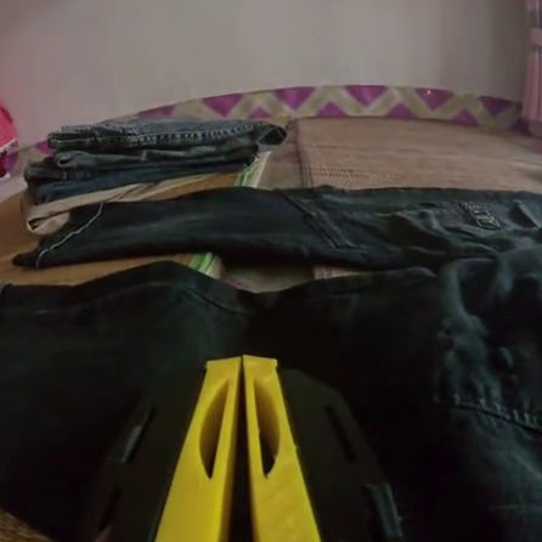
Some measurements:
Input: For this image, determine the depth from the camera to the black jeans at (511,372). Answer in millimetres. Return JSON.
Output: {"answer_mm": 158}
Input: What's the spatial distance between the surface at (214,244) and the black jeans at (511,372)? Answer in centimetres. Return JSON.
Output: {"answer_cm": 25.1}
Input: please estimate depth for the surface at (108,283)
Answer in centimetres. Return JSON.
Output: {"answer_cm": 24.5}
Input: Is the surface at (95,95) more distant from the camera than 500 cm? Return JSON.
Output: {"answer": false}
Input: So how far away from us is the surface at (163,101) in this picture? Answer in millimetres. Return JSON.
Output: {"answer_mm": 2022}
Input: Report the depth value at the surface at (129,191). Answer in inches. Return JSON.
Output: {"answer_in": 20.5}
